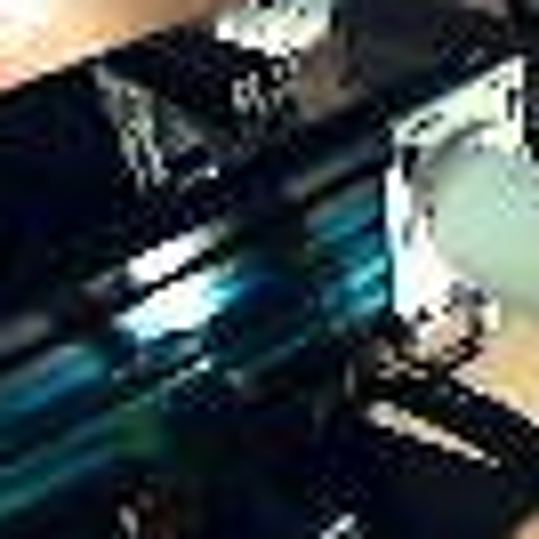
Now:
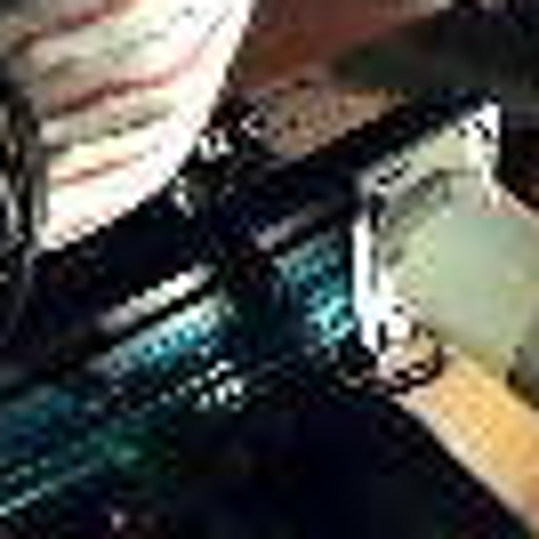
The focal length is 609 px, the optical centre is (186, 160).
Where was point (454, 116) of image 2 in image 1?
[482, 69]
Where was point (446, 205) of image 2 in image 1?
[481, 156]
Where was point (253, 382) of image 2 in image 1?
[291, 352]
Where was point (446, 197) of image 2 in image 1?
[480, 149]
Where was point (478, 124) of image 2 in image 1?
[505, 78]
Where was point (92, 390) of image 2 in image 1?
[119, 351]
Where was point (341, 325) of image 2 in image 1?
[379, 293]
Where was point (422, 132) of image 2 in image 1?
[452, 83]
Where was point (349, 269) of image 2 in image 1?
[385, 226]
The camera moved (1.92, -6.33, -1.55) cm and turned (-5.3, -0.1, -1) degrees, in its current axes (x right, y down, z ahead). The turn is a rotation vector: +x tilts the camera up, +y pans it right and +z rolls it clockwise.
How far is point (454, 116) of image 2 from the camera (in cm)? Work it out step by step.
In image 1: (482, 69)
Lens distortion: too large to triangulate
Depth ≈ 39.0 cm
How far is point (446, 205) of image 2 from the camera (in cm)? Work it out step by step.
In image 1: (481, 156)
Lens distortion: too large to triangulate
Depth ≈ 38.7 cm
